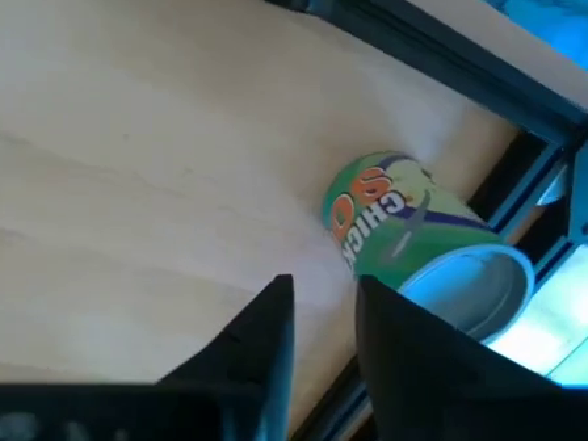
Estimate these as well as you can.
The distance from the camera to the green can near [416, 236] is 16.7 cm.
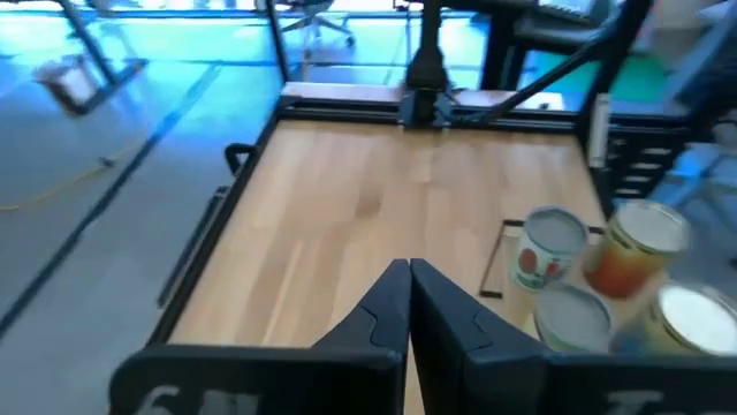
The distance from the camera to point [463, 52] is 300.1 cm.
